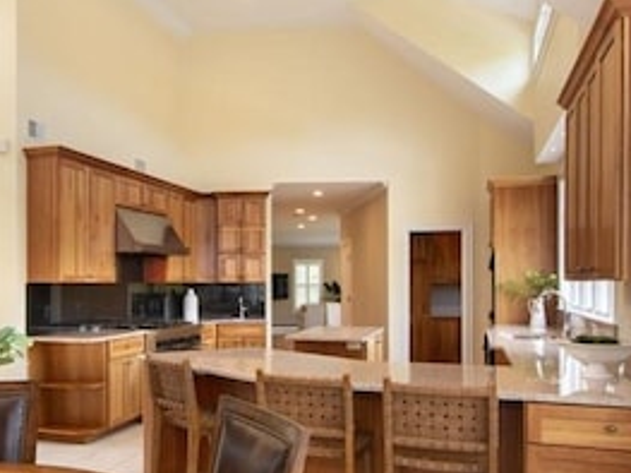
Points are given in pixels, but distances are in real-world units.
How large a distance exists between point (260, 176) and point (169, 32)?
85.8 inches

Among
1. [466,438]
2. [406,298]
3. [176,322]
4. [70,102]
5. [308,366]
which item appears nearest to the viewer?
[466,438]

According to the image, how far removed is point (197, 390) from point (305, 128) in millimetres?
5760

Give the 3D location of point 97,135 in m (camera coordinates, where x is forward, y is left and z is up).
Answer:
(6.82, 2.23, 1.02)

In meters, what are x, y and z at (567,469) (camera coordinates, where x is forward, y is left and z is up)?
(3.00, -0.95, -0.92)

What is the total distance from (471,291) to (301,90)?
325cm

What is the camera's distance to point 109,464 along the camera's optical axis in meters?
4.80

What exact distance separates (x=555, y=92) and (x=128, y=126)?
419cm

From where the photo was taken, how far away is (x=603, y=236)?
3.33m

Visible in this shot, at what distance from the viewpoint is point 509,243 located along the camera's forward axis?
24.9ft

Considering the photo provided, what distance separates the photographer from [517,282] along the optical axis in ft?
24.1

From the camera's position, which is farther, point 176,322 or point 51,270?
point 176,322

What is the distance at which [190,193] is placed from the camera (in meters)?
8.62

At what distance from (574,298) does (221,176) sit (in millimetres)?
4396

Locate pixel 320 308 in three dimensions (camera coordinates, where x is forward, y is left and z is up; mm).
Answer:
(15638, 15, -1582)

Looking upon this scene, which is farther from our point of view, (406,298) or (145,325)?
(406,298)

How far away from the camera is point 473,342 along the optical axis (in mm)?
8864

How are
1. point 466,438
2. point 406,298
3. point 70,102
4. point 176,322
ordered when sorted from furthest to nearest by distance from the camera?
1. point 406,298
2. point 176,322
3. point 70,102
4. point 466,438

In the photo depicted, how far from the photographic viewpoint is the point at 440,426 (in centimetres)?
292

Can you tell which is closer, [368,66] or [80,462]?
[80,462]

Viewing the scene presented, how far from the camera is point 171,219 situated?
26.3 ft

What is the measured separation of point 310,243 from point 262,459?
55.3ft

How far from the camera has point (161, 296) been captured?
320 inches
